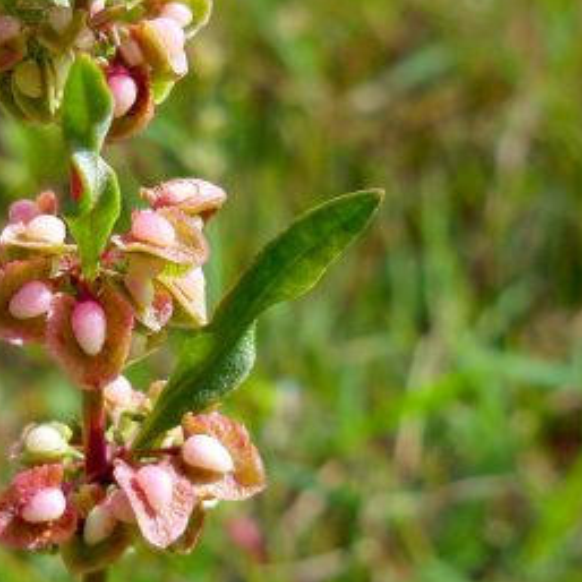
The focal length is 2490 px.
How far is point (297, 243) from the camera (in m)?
0.124
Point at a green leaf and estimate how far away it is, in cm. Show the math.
Location: (250, 302)
Endpoints: (137, 447), (365, 191)
Apparent size = √((365 − 137)² + (447 − 191)²) = 343 px
Physical size ≈ 1.7 cm
Distance = focal length × physical size ÷ apparent size = 2490 × 1.7 ÷ 343 = 12.3 cm
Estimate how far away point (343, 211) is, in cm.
12.3
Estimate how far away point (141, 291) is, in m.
0.123
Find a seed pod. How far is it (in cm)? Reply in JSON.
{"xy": [87, 354], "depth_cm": 12.0}
